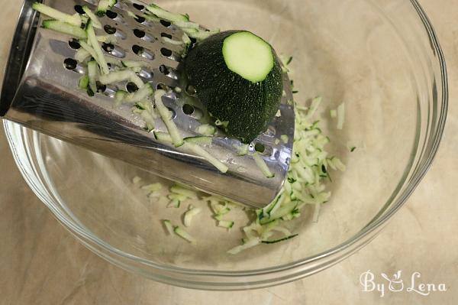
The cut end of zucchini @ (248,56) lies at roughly 38.4 centimeters from the camera.
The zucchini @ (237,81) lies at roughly 37.9 centimeters from the camera.
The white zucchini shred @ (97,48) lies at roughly 37.3 centimeters from the camera.
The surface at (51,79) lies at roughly 36.6 centimeters from the camera.
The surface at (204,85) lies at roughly 38.8 centimeters from the camera.
